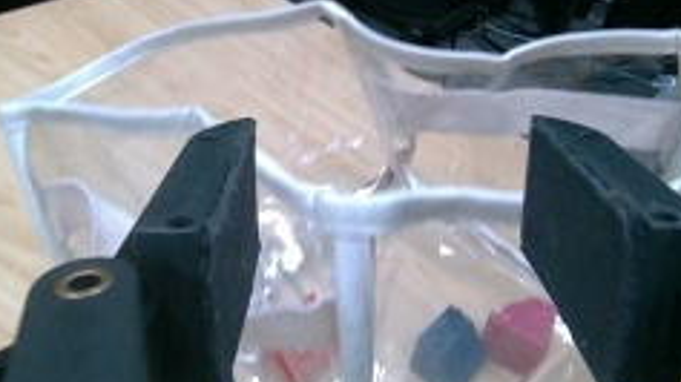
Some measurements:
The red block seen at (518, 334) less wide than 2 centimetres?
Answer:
No
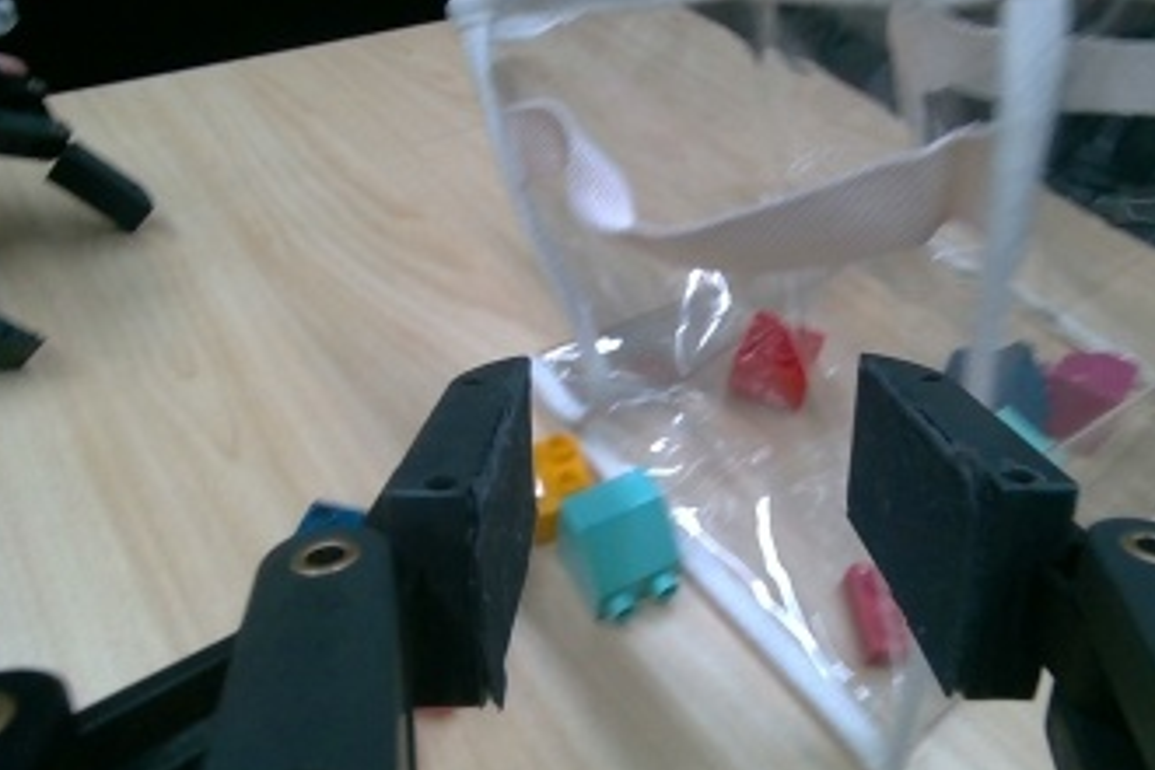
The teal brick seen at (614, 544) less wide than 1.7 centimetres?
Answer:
No
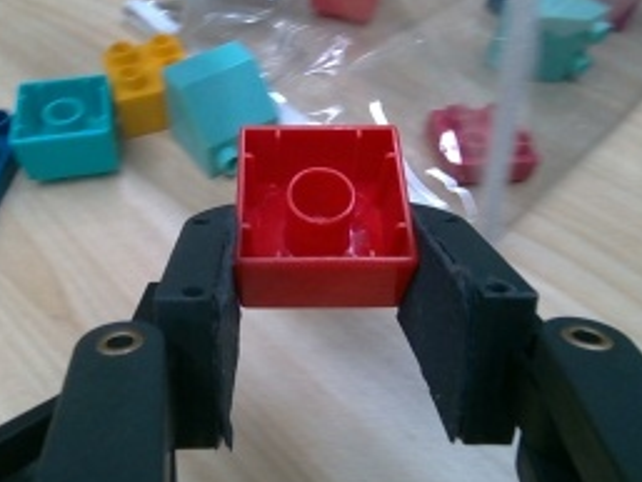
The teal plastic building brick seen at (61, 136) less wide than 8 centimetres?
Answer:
Yes
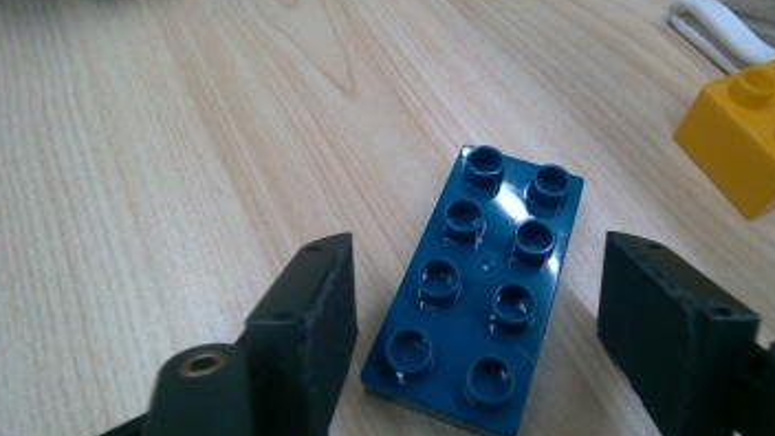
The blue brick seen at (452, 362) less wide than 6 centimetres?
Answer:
Yes
